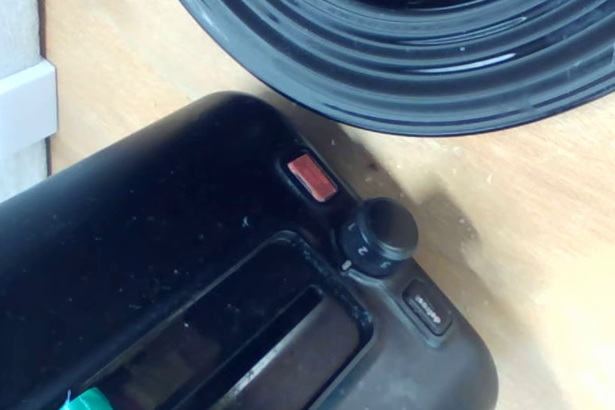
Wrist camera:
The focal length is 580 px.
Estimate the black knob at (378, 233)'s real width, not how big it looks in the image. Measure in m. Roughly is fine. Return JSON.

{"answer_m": 0.03}

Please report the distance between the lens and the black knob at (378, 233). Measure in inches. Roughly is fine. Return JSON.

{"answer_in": 11}

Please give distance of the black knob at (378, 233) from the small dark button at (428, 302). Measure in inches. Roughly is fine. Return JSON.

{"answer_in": 2}

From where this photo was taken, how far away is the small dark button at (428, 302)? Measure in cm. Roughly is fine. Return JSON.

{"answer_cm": 29}

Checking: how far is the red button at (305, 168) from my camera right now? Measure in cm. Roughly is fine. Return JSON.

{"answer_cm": 29}

